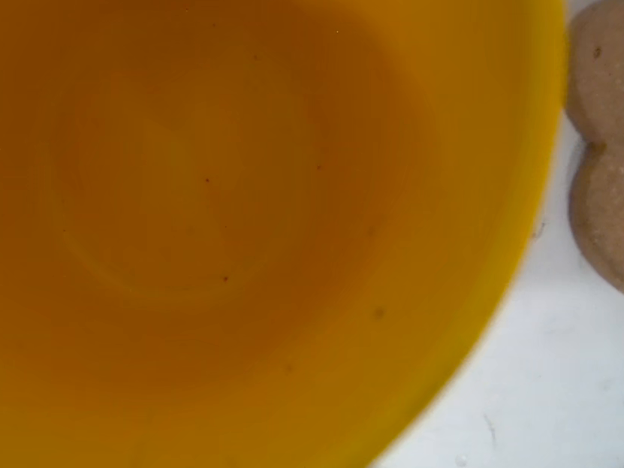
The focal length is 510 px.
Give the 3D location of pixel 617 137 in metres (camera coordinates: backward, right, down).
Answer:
(-0.154, 0.083, -0.025)

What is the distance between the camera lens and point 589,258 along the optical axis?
160mm

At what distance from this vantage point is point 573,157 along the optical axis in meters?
0.158

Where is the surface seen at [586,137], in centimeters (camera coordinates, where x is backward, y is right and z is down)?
(-15.7, 7.6, -2.5)

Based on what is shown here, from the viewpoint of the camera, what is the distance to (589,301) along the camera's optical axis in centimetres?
16.1

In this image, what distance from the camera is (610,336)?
0.533ft

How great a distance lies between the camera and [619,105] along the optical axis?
154 millimetres

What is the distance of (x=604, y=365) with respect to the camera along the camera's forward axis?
0.162 m

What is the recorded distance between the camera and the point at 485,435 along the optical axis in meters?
0.157

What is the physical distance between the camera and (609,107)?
0.154 meters

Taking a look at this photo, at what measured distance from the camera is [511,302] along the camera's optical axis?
157mm
